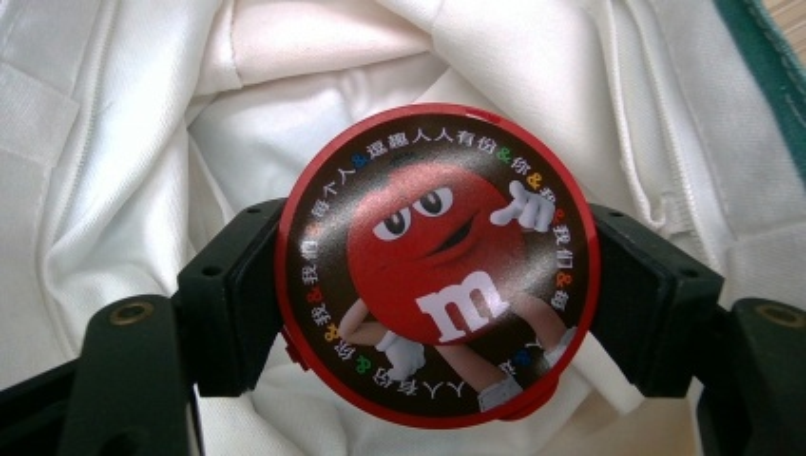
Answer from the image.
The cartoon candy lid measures 6.3 centimetres across.
